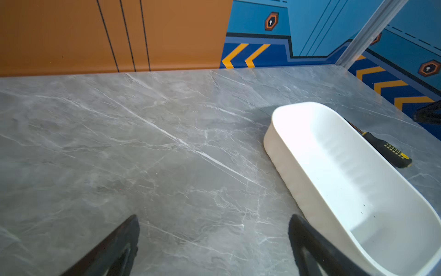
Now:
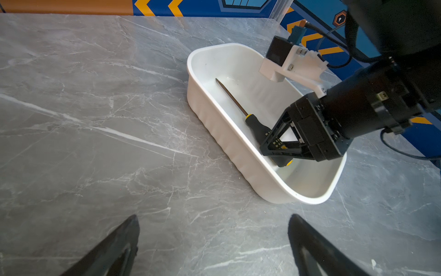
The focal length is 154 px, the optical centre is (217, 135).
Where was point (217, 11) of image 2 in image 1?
[284, 61]
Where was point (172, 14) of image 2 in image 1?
[246, 66]
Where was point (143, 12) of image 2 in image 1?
[226, 66]
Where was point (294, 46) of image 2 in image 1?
moved
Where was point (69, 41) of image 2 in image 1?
[183, 89]
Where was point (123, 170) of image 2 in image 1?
[212, 186]
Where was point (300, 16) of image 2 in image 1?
[373, 63]
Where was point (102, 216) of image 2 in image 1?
[199, 216]
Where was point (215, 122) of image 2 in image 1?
[285, 162]
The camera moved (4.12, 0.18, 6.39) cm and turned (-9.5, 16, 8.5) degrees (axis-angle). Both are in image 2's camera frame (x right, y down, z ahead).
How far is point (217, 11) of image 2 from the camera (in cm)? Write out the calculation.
Match in image 1: (284, 61)
Lens distortion: small, but non-square pixels can throw off triangulation
Depth: about 47.6 cm
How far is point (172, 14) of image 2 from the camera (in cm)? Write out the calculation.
Match in image 1: (246, 66)
Lens distortion: small, but non-square pixels can throw off triangulation
Depth: about 40.5 cm
